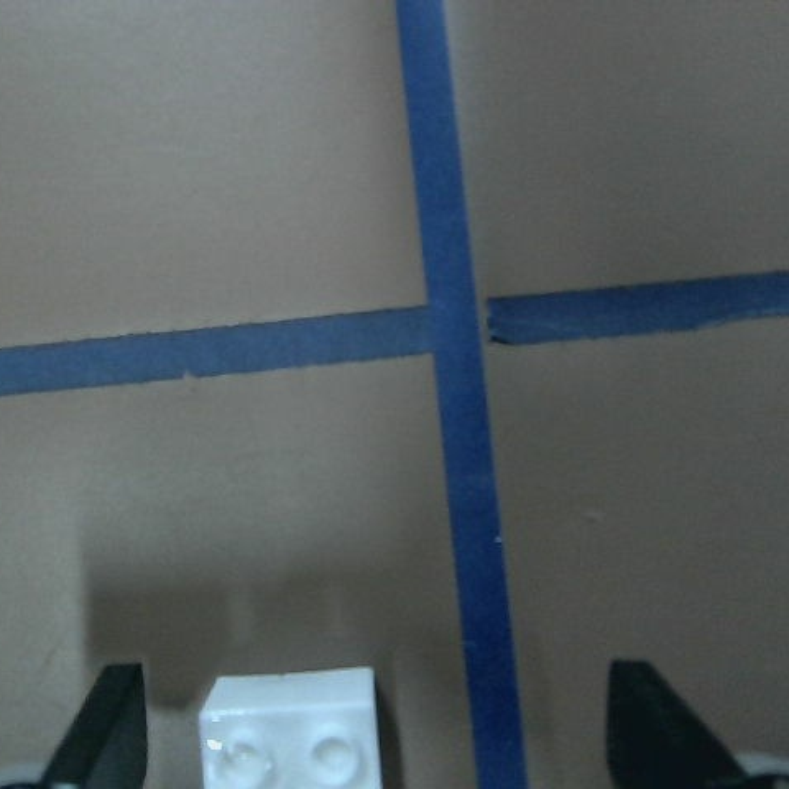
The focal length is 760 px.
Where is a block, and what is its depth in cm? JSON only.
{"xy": [301, 730], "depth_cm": 14.4}
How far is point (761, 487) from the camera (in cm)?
15.6
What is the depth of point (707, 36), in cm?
15.4
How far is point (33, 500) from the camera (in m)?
0.164
